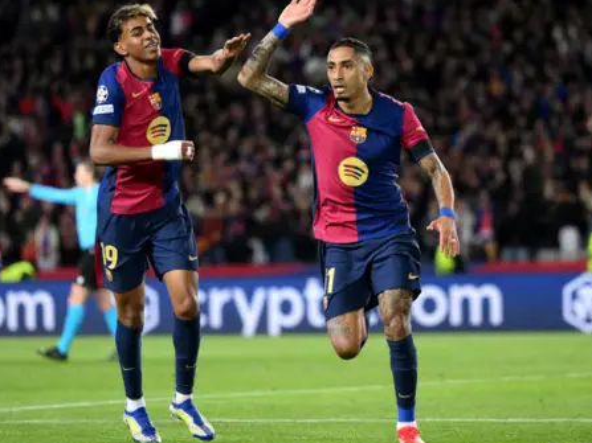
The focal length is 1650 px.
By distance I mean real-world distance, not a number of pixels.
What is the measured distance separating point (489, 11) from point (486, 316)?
8218mm

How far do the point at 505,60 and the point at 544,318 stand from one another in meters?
6.79

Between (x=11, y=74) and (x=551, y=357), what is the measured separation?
16539 millimetres

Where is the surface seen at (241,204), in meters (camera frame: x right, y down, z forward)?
(-0.89, -0.28, 27.19)

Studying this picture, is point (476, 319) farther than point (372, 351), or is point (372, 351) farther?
point (476, 319)

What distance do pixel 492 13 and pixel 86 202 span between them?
13.4 m

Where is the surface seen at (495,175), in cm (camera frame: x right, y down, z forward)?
(322, -75, 2668)

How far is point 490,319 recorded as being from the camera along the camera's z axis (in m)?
24.8

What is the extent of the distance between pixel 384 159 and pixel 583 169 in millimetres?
16884

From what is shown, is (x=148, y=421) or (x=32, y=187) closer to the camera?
(x=148, y=421)

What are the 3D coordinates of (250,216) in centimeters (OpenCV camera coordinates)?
(-73, -9, 2688)

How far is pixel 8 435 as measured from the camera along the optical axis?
1059cm

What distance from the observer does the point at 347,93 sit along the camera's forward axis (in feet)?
32.1

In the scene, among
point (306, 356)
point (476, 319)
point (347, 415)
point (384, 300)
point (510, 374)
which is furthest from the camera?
point (476, 319)

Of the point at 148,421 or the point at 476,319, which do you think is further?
the point at 476,319

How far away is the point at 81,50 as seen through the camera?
32.6 metres

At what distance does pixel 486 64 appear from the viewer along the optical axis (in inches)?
1179

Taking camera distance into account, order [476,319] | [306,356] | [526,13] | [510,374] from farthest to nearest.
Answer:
[526,13] > [476,319] > [306,356] > [510,374]

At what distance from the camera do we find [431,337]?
23.7 meters

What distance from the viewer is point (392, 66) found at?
30413mm

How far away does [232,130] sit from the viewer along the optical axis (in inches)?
1173

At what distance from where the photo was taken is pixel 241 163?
2877cm

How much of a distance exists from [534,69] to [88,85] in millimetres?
8577
